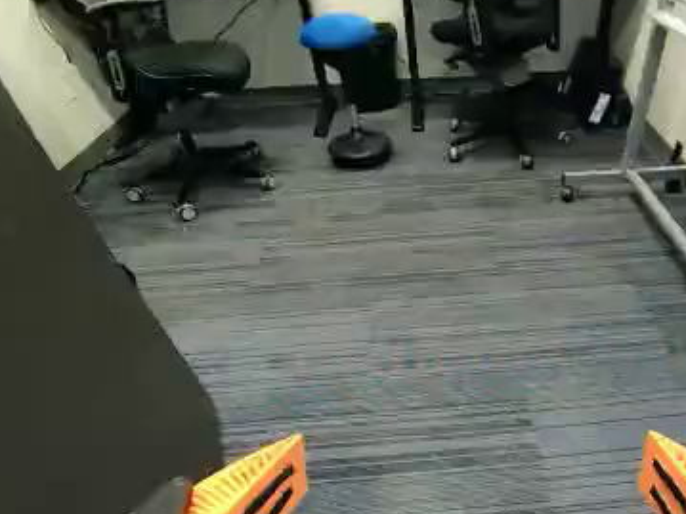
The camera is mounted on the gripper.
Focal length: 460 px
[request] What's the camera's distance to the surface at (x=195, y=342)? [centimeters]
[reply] The depth is 159.0 cm.
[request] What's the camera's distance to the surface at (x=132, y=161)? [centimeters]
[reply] The depth is 290.0 cm.
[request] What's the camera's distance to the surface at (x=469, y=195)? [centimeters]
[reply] The depth is 206.3 cm.
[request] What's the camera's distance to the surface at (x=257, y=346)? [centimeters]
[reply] The depth is 152.7 cm.
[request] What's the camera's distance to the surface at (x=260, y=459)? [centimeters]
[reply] The depth is 16.3 cm.
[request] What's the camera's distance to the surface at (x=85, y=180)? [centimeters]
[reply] The depth is 276.5 cm.
